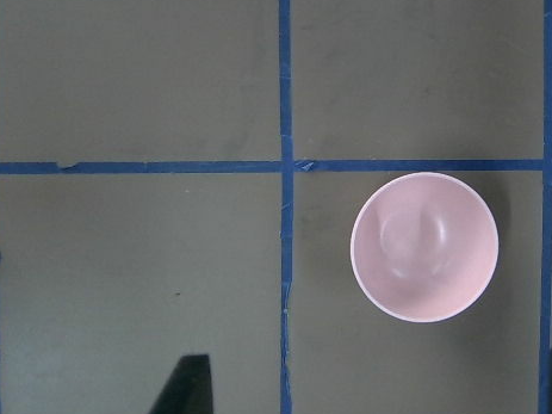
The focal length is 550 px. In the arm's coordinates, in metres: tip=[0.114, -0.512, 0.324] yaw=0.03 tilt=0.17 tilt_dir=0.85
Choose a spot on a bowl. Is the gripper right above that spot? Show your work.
Bowl: at (423, 235)
Where the gripper would land: (310, 240)
Gap right in the picture ≈ 0.099 m
Gap up in the picture ≈ 0.000 m
Picture right, in the arm's axes = (cos(yaw), sin(yaw)) = (cos(0.03), sin(0.03)) = (1.000, 0.030)
Picture up, in the arm's axes = (-sin(yaw), cos(yaw)) = (-0.030, 1.000)
Move = gap right × picture right + gap up × picture up = 0.099 × (1.000, 0.030) + 0.000 × (-0.030, 1.000) = (0.099, 0.003) m
Goal = tip + move = (0.114, -0.512) + (0.099, 0.003) = (0.213, -0.509) m
Length of the move = √(0.099² + 0.003²) = 0.099 m
Lined up (within 0.02 m)? 0.099 ≥ 0.02, so no
